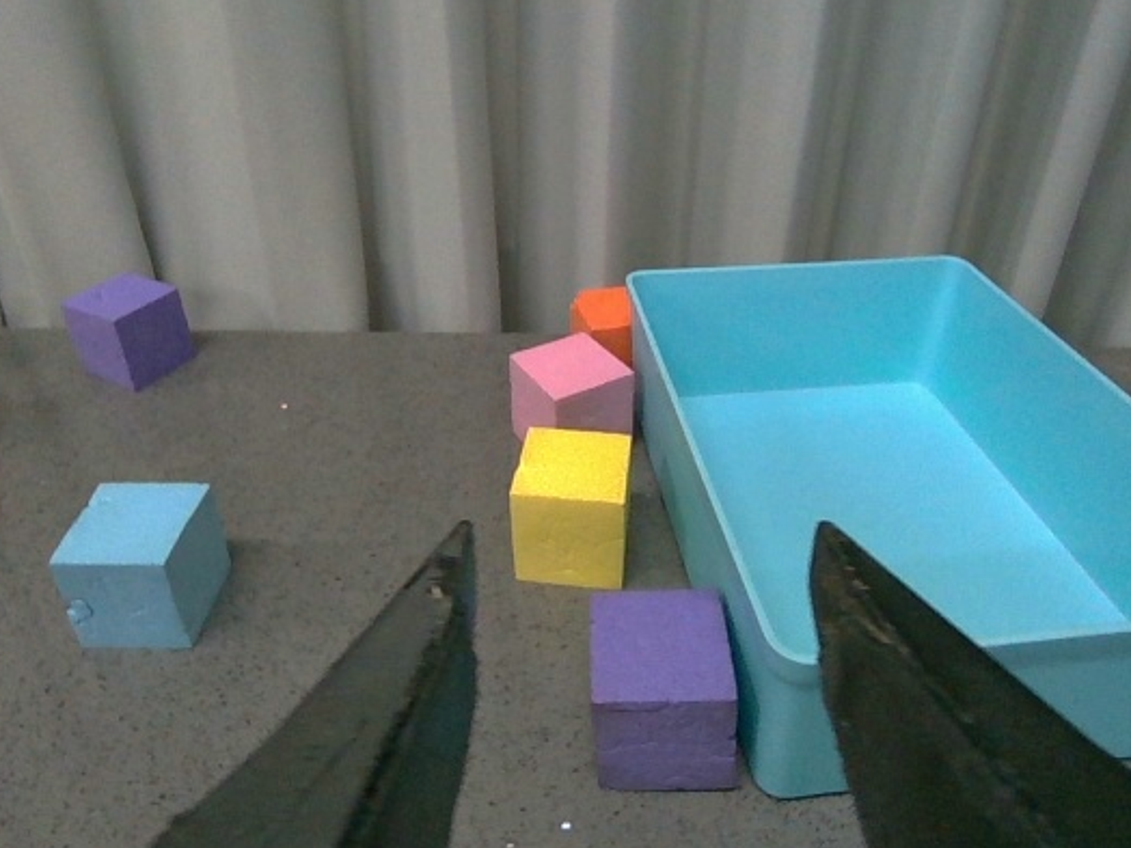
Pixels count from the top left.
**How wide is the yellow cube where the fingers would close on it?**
Approx. 0.060m.

